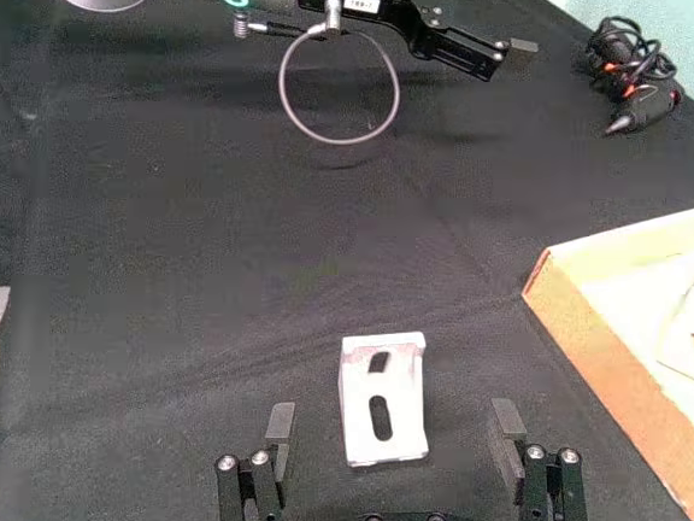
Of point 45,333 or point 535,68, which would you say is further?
point 535,68

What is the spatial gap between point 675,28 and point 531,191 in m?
0.647

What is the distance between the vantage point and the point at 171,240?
278 mm

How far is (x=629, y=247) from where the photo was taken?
275mm

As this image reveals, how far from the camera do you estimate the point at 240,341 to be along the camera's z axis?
0.784 feet

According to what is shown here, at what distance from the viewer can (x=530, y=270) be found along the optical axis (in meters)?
0.291

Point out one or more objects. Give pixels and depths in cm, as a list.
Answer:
- silver angle iron (384, 398): 22.0 cm

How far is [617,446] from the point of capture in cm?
21.9

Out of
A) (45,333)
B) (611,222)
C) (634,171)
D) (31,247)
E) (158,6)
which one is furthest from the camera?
(158,6)

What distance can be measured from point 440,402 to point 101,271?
191 mm

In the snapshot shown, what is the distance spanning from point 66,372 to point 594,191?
0.359m

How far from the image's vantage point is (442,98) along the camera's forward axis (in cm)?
41.9

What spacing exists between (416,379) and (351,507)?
5.8cm

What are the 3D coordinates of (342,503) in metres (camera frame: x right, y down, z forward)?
(-0.002, 0.099, 0.194)

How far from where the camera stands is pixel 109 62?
0.401 m

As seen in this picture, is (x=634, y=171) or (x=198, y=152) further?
(x=634, y=171)

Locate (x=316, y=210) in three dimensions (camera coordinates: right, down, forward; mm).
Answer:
(-20, -32, 307)

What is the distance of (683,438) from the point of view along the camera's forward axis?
0.637ft
